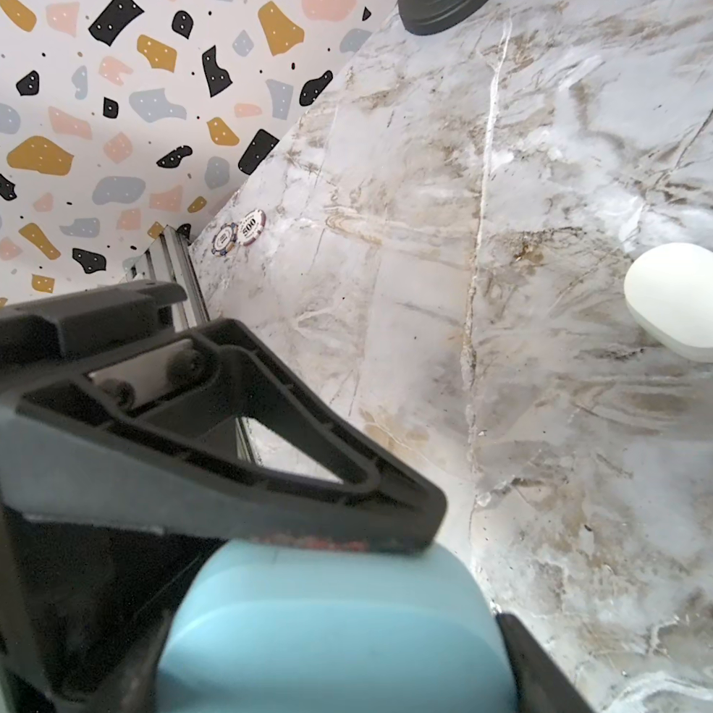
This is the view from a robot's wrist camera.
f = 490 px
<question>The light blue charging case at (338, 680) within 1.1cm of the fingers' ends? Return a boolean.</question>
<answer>False</answer>
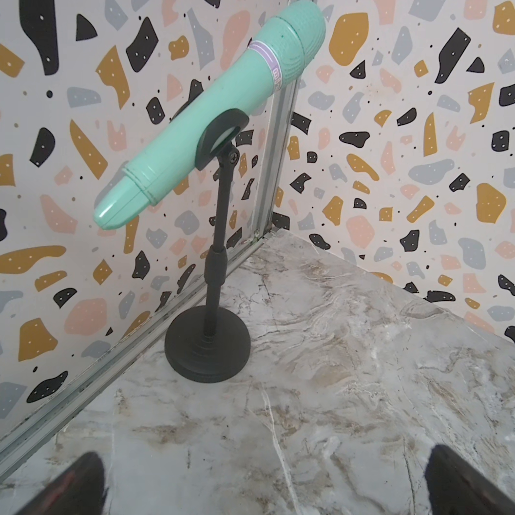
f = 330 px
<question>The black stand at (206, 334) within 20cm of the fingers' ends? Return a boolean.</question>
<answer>False</answer>
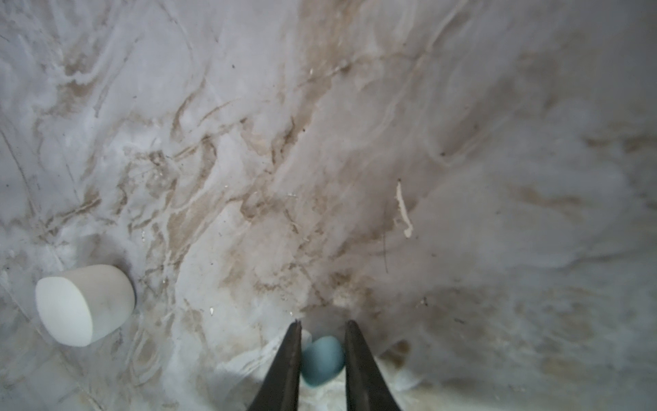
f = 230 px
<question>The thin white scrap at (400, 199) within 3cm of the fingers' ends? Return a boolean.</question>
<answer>False</answer>
